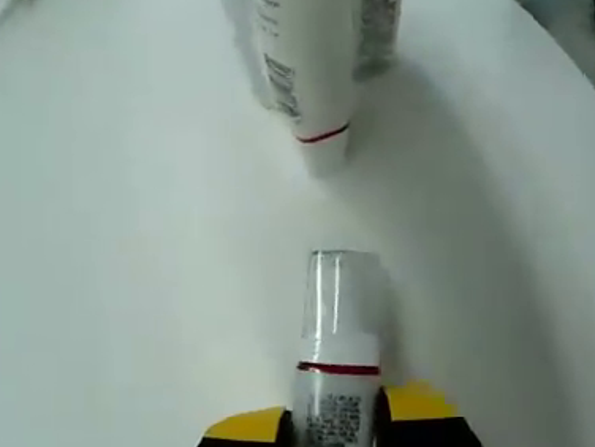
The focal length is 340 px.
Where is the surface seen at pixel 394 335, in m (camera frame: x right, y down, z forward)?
(0.042, 0.048, 0.136)

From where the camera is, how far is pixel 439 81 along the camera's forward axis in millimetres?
180

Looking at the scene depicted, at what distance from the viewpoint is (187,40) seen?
22.3 cm

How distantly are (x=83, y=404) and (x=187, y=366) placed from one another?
75mm

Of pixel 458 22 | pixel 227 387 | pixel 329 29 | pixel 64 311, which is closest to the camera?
pixel 329 29

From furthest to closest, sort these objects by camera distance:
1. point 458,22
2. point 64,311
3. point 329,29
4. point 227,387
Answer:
point 458,22, point 64,311, point 227,387, point 329,29

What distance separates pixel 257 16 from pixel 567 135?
197 mm

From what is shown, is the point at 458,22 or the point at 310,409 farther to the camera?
the point at 458,22

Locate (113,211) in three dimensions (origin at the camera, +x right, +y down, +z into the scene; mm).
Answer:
(-108, -8, 176)

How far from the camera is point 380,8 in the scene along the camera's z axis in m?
0.134

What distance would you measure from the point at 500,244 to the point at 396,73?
0.117m

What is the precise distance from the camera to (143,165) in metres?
0.184

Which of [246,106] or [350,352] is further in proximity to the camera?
[246,106]

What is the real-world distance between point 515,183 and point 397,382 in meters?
0.119

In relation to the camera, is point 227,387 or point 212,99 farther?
point 212,99

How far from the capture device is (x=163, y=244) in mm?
164

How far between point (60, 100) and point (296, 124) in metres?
0.240

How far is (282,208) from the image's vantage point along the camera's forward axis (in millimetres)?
162

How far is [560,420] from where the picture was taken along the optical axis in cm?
10.6

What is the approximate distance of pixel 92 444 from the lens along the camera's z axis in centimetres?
12.9

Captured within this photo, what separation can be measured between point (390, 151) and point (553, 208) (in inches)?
3.85

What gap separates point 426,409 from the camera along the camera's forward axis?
0.081m

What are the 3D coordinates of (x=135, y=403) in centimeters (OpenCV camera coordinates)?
(-8.3, 8.8, 13.6)
